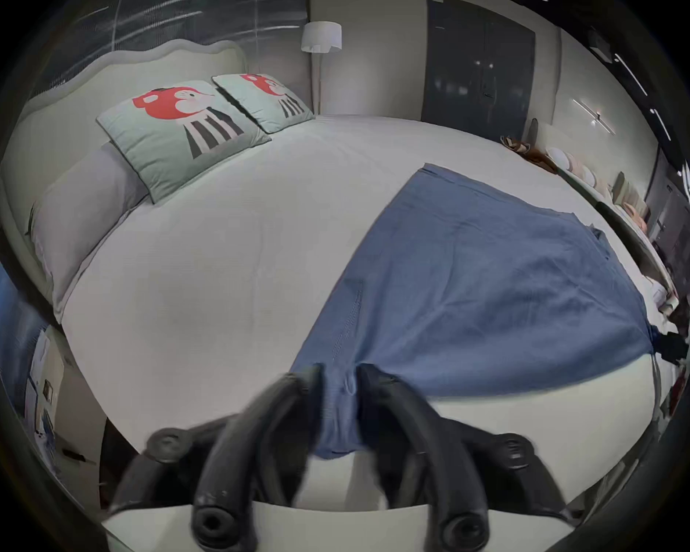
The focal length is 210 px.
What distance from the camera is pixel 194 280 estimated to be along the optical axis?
177 millimetres

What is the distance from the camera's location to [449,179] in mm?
318

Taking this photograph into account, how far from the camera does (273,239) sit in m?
0.214

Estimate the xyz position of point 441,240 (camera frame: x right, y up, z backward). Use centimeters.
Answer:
(10.1, 3.8, -20.3)

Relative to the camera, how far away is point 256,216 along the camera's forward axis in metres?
0.246

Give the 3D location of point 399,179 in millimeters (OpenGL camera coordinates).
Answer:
(88, 155, -307)

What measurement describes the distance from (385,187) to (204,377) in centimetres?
31.3

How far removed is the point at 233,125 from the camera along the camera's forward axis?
40.9 cm

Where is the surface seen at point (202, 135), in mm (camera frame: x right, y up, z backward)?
(-336, 333, -342)

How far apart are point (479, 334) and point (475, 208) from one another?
19.6 centimetres

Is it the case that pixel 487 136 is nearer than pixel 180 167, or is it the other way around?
pixel 180 167

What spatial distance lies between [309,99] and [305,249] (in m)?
2.684

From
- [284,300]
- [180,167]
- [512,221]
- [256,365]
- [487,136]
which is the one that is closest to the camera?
[256,365]

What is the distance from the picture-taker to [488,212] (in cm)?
24.4

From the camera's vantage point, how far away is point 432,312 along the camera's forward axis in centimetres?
14.7

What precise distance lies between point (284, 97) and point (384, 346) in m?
1.059

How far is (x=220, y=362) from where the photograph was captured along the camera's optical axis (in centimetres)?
12.8

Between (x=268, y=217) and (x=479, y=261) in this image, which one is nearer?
(x=479, y=261)

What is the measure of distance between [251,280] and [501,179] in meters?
0.542

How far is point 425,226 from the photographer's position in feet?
0.718

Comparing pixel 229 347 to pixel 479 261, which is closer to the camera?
pixel 229 347

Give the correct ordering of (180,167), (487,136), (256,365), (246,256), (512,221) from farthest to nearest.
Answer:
(487,136)
(180,167)
(512,221)
(246,256)
(256,365)

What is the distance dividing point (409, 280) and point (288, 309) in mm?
101
